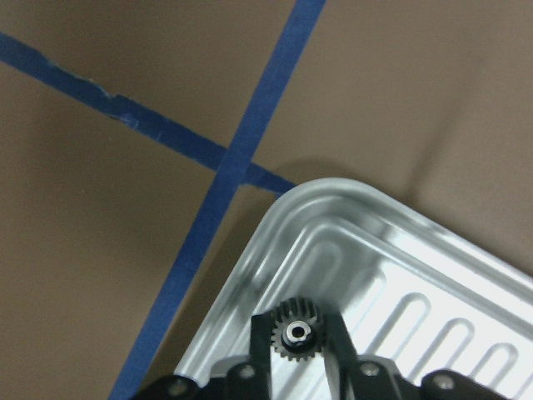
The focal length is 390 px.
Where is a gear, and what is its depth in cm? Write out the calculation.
Position in the image: (298, 324)
Edge pixels: (297, 297), (297, 360)
Apparent span = 360 - 297 = 63 px
Real span ≈ 2.2 cm
Depth = focal length × real span / apparent span = 390 × 2.2 / 63 = 13.6 cm
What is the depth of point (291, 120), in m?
0.145
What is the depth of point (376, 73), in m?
0.140
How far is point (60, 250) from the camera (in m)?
0.159
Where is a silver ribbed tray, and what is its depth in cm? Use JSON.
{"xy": [426, 302], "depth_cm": 15.0}
